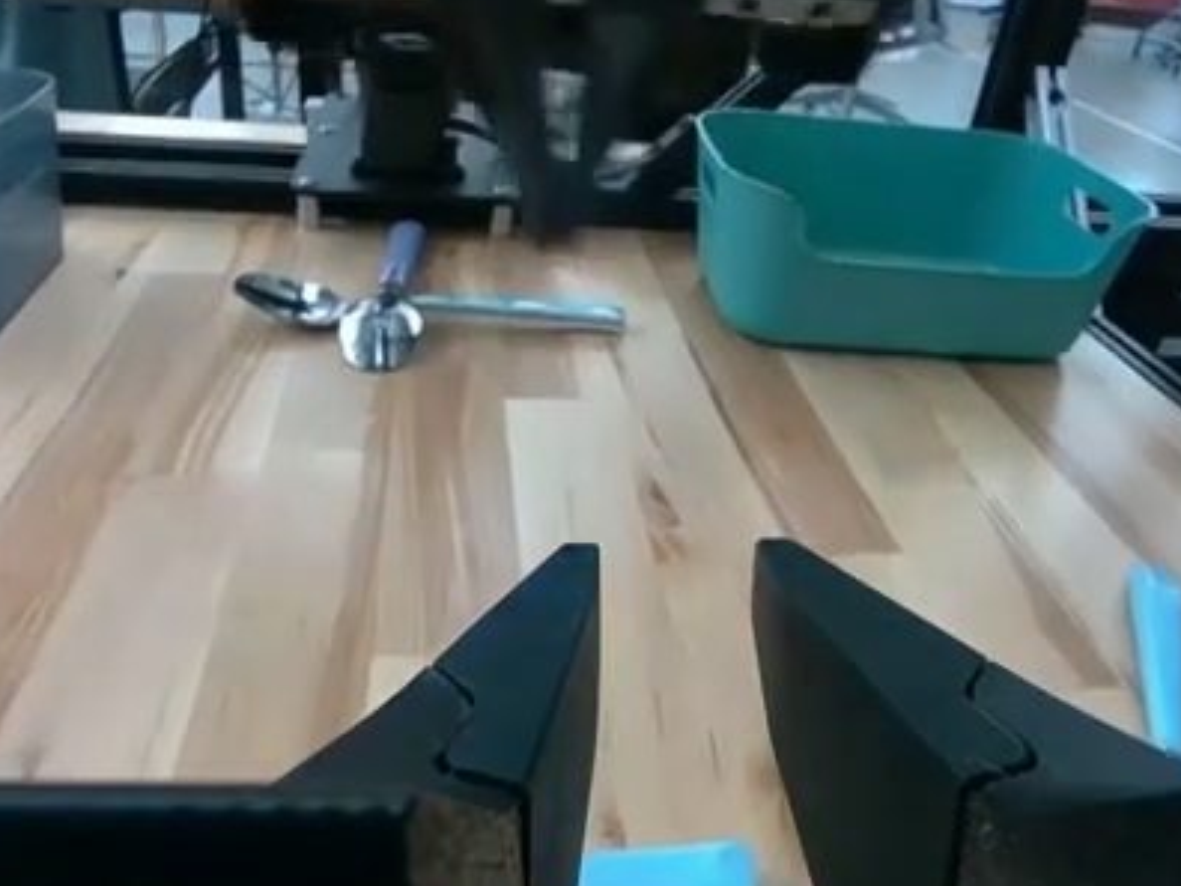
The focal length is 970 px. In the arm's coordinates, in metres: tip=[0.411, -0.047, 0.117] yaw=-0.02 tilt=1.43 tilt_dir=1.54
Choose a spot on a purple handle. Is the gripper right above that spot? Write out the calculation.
Purple handle: pixel (404, 234)
Spot straight below the gripper: below the picture
Gap right in the picture ≈ -0.108 m
Gap up in the picture ≈ 0.418 m
Picture right, in the arm's axes = (cos(yaw), sin(yaw)) = (cos(-0.02), sin(-0.02)) = (1.000, -0.020)
Picture up, in the arm's axes = (-sin(yaw), cos(yaw)) = (0.020, 1.000)
Move = gap right × picture right + gap up × picture up = -0.108 × (1.000, -0.020) + 0.418 × (0.020, 1.000) = (-0.100, 0.420) m
New position = tip + move = (0.411, -0.047) + (-0.100, 0.420) = (0.311, 0.373) m
Length of the move = √((-0.100)² + 0.420²) = 0.432 m
Lined up (within 0.02 m)? 0.432 ≥ 0.02, so no
